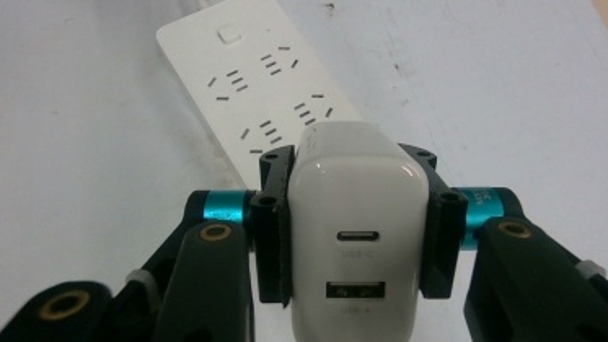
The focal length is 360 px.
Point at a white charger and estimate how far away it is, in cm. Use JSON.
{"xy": [357, 191], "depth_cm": 7.9}
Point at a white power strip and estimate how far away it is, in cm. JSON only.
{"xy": [261, 87], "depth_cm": 22.9}
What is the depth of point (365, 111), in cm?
26.6
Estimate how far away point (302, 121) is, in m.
0.225
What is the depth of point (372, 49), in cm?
28.3
